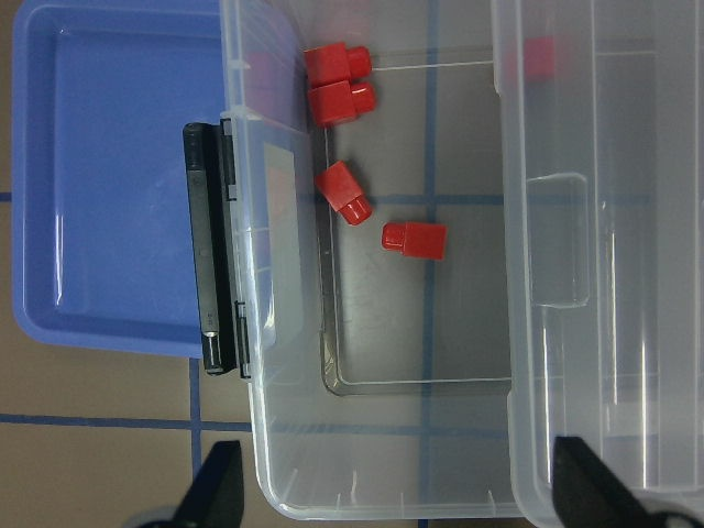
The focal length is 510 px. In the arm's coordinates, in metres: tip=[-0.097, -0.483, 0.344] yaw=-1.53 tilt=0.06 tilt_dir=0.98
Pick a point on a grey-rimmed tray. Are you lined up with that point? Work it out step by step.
Grey-rimmed tray: at (418, 380)
Going straight down, the gripper lands at: (386, 296)
Offset right in the image ≈ 0.031 m
Offset up in the image ≈ -0.084 m
Image right, in the arm's axes = (cos(yaw), sin(yaw)) = (cos(-1.53), sin(-1.53)) = (0.041, -0.999)
Image up, in the arm's axes = (-sin(yaw), cos(yaw)) = (0.999, 0.041)
Move = offset right · image right + offset up · image up = 0.031 · (0.041, -0.999) + (-0.084) · (0.999, 0.041) = (-0.083, -0.034) m
New position = tip + move = (-0.097, -0.483) + (-0.083, -0.034) = (-0.180, -0.517) m
Distance to move = √((-0.083)² + (-0.034)²) = 0.090 m
Lined up (within 0.02 m)? 0.090 ≥ 0.02, so no
